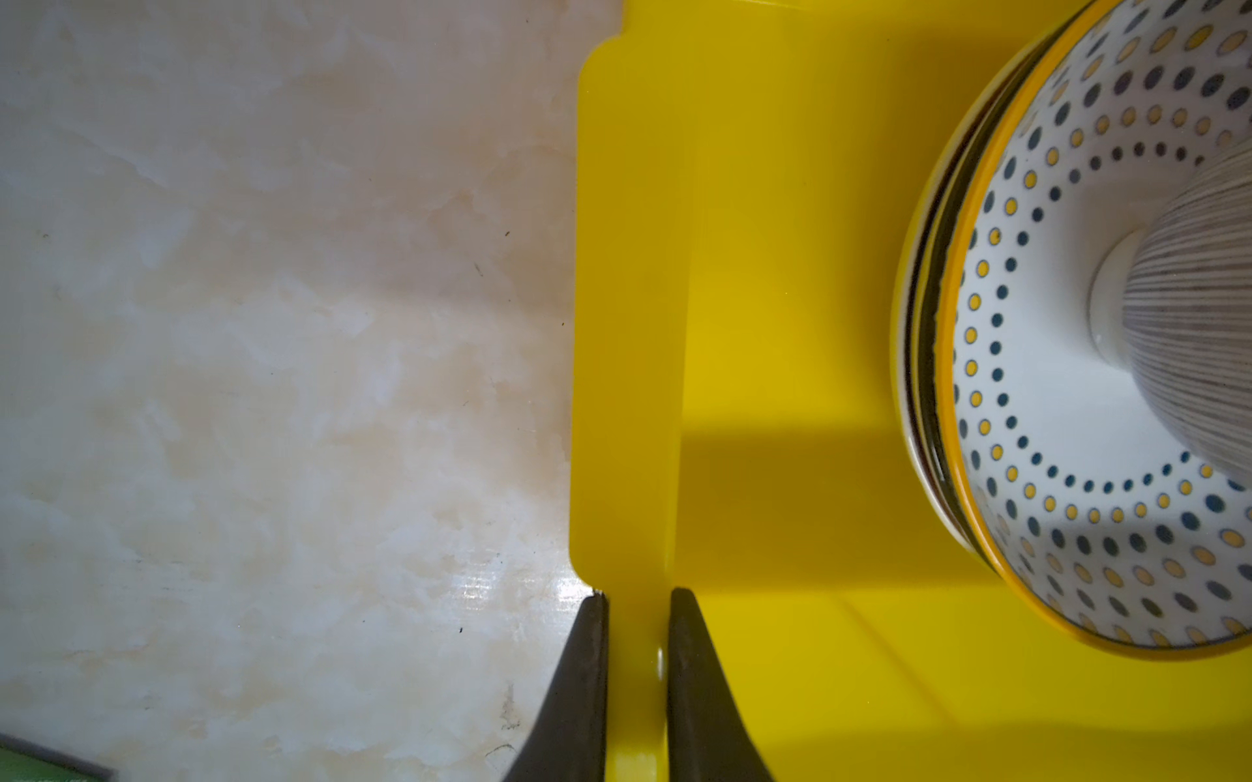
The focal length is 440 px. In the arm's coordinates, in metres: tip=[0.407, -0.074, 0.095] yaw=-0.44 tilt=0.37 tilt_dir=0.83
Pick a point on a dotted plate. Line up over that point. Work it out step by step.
Dotted plate: pixel (1119, 528)
Going straight down, the gripper lands at: (629, 627)
Offset right in the image: about 0.188 m
Offset up in the image: about -0.010 m, ignoring height (the point only appears above the landing spot because of the viewpoint)
Image right, in the arm's axes = (cos(yaw), sin(yaw)) = (cos(-0.44), sin(-0.44)) = (0.905, -0.426)
Image up, in the arm's axes = (-sin(yaw), cos(yaw)) = (0.426, 0.905)
Move = offset right * image right + offset up * image up = 0.188 * (0.905, -0.426) + (-0.010) * (0.426, 0.905) = (0.166, -0.089) m
Target = tip + move = (0.407, -0.074) + (0.166, -0.089) = (0.573, -0.163) m
Length of the move = sqrt(0.166^2 + (-0.089)^2) = 0.188 m
Lined up before moving (within 0.02 m)? 0.188 >= 0.02, so no
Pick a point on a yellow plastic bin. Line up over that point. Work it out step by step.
Yellow plastic bin: pixel (767, 120)
Going straight down, the gripper lands at: (629, 627)
Offset right in the image: about 0.060 m
Offset up in the image: about 0.130 m
Image right, in the arm's axes = (cos(yaw), sin(yaw)) = (cos(-0.44), sin(-0.44)) = (0.905, -0.426)
Image up, in the arm's axes = (-sin(yaw), cos(yaw)) = (0.426, 0.905)
Move = offset right * image right + offset up * image up = 0.060 * (0.905, -0.426) + 0.130 * (0.426, 0.905) = (0.110, 0.092) m
Target = tip + move = (0.407, -0.074) + (0.110, 0.092) = (0.517, 0.018) m
Length of the move = sqrt(0.110^2 + 0.092^2) = 0.143 m
Lined up before moving (within 0.02 m)? 0.143 >= 0.02, so no
